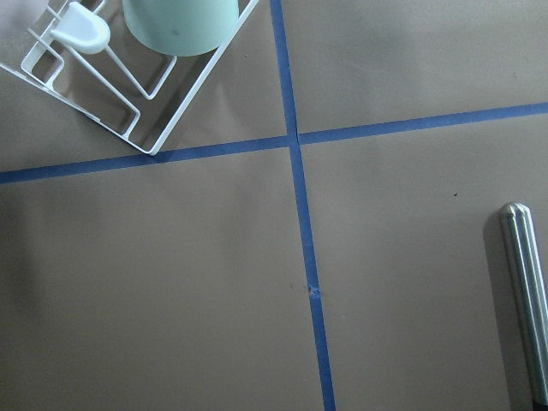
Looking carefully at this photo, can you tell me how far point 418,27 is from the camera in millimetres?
355

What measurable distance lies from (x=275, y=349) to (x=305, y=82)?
9.30 inches

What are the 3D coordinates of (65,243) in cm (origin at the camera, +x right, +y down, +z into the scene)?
(-18.0, 3.1, 34.3)

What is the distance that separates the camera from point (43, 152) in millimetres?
343

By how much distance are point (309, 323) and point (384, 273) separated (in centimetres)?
7.9

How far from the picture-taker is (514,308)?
1.167 ft

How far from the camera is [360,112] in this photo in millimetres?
353

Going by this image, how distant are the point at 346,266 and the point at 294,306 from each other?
58 millimetres

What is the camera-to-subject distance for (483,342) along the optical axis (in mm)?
355

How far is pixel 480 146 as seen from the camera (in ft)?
1.17

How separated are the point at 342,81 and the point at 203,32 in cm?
14.7

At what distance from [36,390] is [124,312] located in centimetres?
10.1

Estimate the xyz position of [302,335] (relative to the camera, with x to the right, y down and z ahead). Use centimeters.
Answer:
(2.5, 11.2, 34.9)

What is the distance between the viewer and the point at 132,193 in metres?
0.34

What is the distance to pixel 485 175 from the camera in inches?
14.01

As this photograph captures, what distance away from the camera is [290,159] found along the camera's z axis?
350mm

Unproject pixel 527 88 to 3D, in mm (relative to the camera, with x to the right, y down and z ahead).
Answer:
(228, -108, 358)
